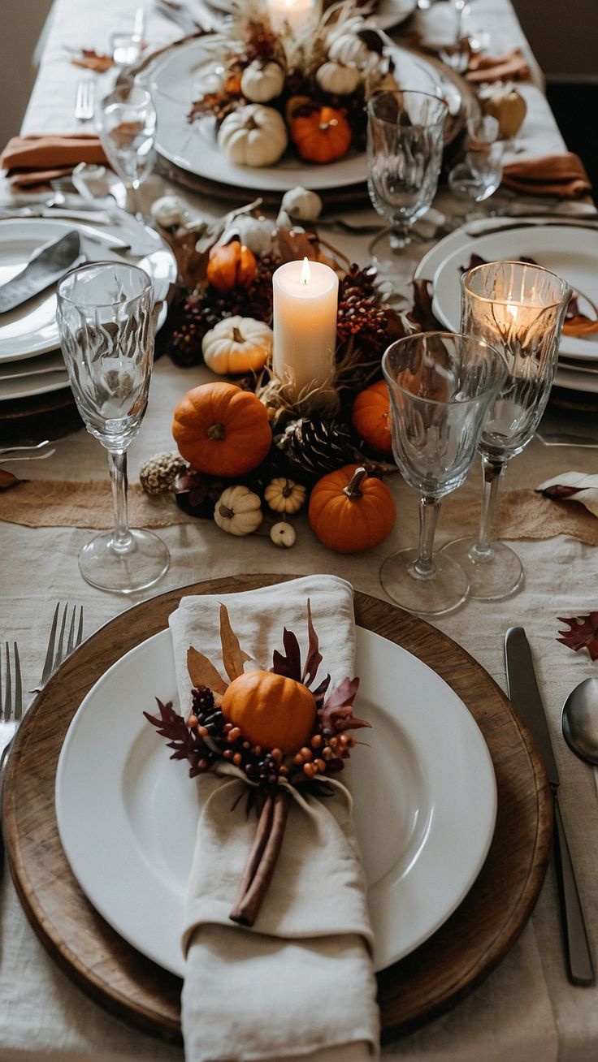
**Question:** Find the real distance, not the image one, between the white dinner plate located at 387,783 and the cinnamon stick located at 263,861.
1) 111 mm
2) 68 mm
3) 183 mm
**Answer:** 1)

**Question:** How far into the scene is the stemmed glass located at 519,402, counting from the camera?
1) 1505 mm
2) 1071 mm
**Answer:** 2)

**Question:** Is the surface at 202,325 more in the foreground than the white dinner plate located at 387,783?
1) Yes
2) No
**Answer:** 2)

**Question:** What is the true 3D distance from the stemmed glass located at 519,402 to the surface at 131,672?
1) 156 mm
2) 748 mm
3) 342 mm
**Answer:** 3)

